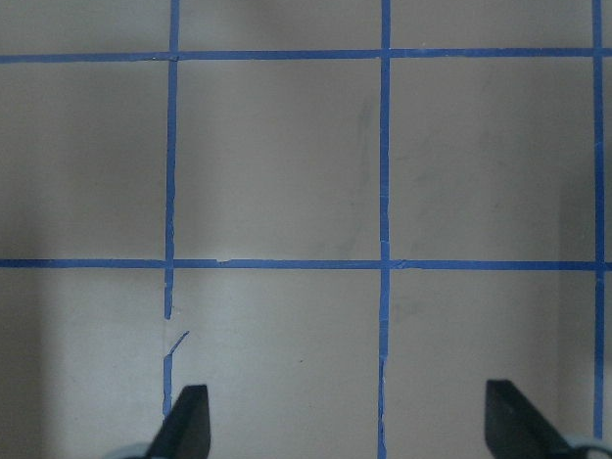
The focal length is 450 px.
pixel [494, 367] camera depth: 50.5 cm.
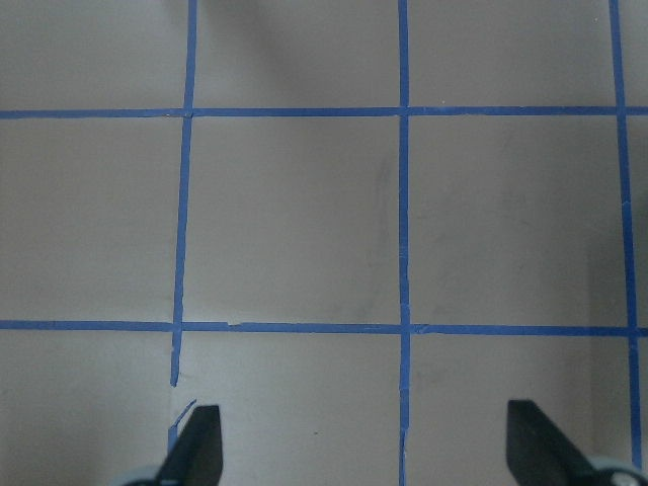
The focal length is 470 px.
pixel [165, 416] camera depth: 50.4 cm.
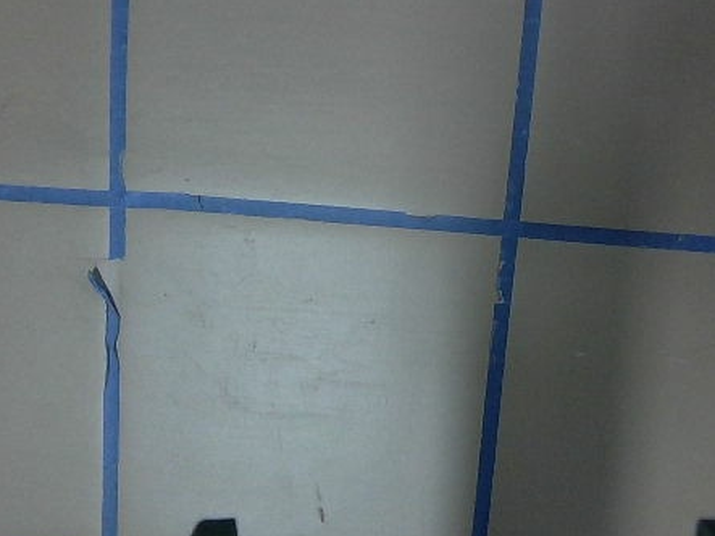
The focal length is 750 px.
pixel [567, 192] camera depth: 44.1 cm.
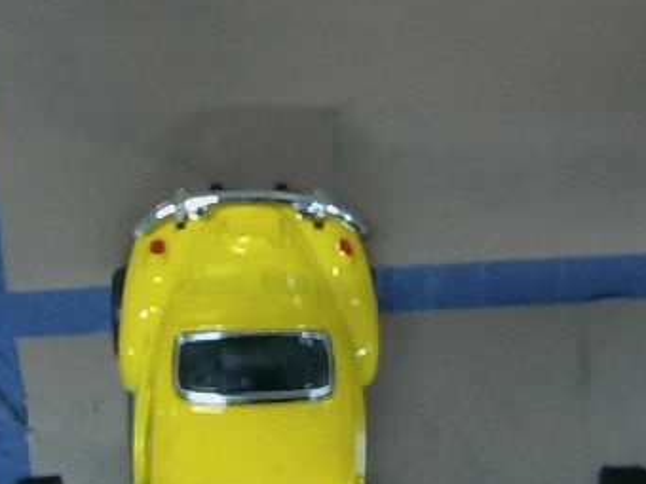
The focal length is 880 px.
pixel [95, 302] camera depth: 17.4 cm.
